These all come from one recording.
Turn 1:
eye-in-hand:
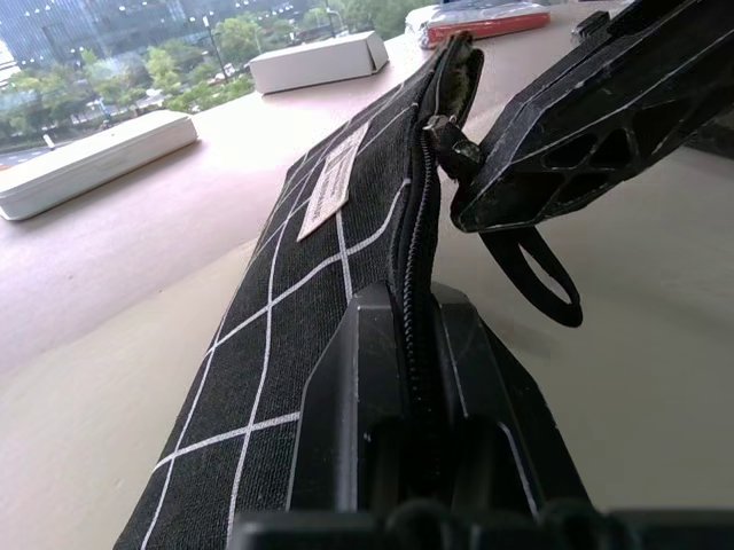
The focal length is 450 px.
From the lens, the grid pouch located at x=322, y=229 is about 133 mm away.
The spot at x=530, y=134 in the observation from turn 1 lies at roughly 92 mm from the camera.
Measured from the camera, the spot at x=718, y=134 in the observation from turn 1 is 217 mm away.
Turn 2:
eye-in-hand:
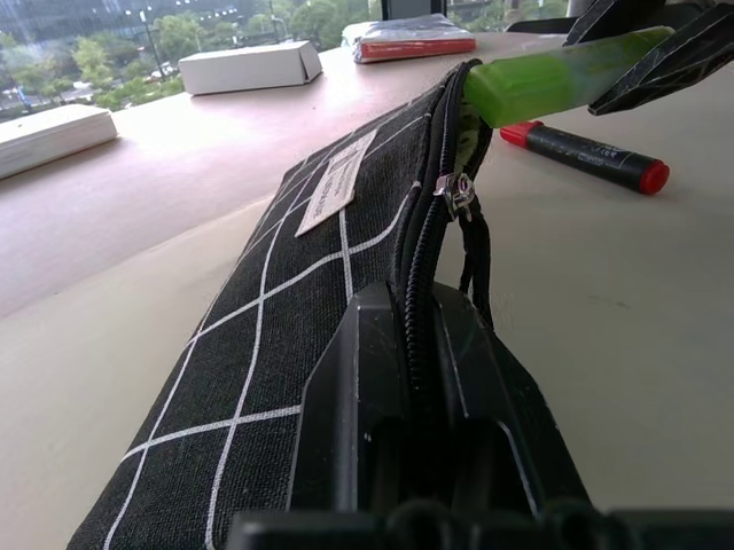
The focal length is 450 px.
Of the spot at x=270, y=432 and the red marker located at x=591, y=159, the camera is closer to the spot at x=270, y=432.
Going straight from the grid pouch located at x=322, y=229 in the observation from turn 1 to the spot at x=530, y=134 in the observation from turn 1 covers 64 mm.
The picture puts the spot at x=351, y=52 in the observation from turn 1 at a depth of 512 mm.
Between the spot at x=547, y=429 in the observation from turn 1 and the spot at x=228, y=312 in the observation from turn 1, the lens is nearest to the spot at x=547, y=429 in the observation from turn 1.
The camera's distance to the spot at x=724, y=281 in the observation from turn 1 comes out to 156 mm.
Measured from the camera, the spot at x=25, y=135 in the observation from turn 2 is 380 mm away.
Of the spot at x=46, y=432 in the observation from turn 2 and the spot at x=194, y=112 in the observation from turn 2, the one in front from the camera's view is the spot at x=46, y=432 in the observation from turn 2.
